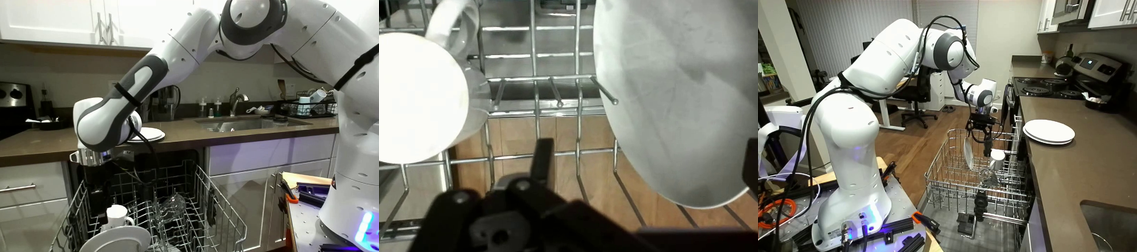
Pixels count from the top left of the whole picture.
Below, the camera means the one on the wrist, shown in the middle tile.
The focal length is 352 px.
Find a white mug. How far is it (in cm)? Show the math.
Location: (399, 98)
Endpoints: (388, 33), (449, 147)
Size in the image = √((449 - 388)² + (147 - 33)²) = 129 px
Real size ≈ 7.9 cm
Depth = focal length × real size / size in the image = 352 × 7.9 / 129 = 21.6 cm
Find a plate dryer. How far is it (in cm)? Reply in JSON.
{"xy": [579, 54], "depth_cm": 33.6}
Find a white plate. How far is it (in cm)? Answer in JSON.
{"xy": [689, 65], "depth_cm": 23.0}
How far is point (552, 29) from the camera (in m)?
0.333
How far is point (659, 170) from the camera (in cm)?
28.1
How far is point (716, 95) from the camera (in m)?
0.214
